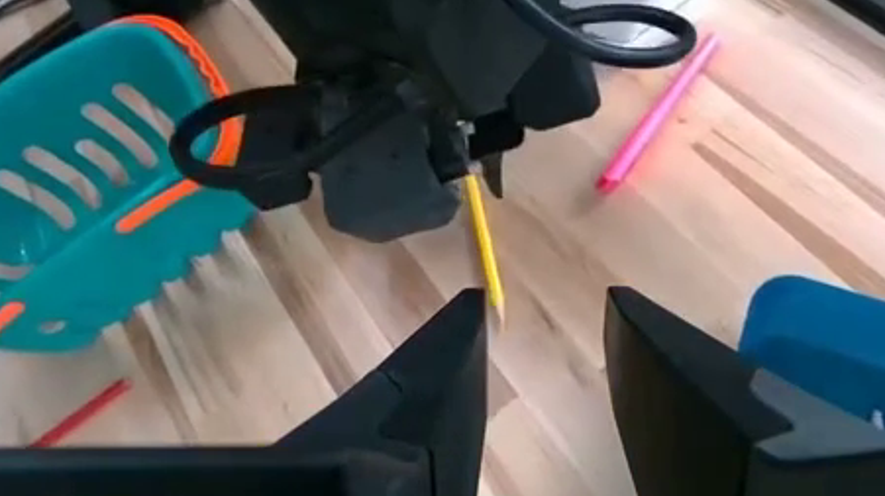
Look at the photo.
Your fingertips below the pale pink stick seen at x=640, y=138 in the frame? Yes.
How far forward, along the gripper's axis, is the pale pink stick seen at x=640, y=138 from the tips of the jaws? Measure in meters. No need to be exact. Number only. 0.29
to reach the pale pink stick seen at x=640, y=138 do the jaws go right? Yes.
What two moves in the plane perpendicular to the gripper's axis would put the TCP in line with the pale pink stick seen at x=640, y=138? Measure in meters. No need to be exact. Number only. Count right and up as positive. [0.08, -0.05]
